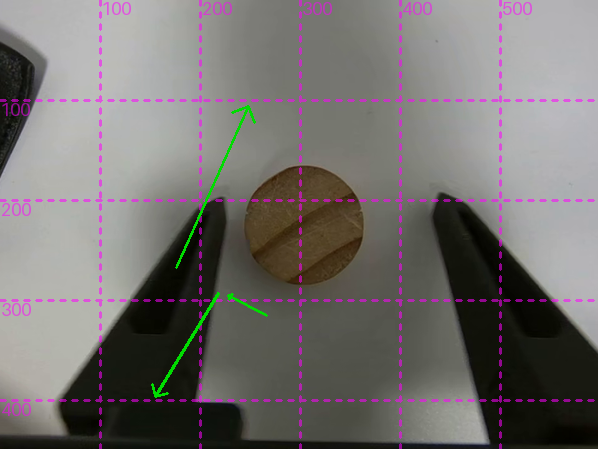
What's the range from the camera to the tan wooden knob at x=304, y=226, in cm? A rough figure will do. Approx. 12 cm.
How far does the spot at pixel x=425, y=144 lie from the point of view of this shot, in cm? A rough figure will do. Approx. 14 cm.
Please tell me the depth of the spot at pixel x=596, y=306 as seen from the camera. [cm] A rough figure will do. Approx. 13 cm.
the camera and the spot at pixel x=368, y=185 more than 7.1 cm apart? Yes.
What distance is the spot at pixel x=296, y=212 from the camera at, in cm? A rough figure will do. Approx. 12 cm.
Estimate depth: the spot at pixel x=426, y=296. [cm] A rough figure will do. Approx. 13 cm.
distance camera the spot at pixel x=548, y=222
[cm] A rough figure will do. Approx. 13 cm.
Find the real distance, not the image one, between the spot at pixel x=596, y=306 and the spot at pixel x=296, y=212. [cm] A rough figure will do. Approx. 10 cm.
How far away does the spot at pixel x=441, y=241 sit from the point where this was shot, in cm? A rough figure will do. Approx. 11 cm.
